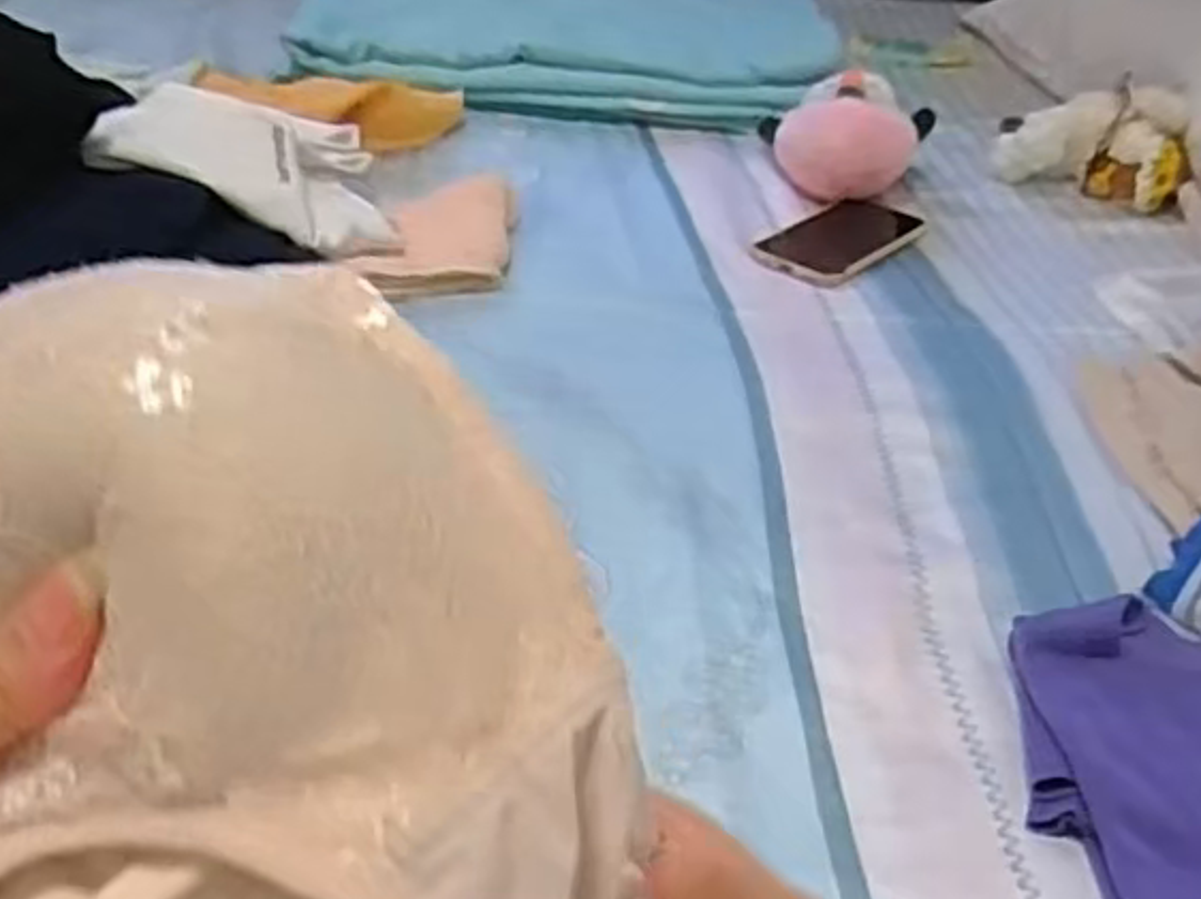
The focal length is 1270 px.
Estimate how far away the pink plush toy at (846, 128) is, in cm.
105.0
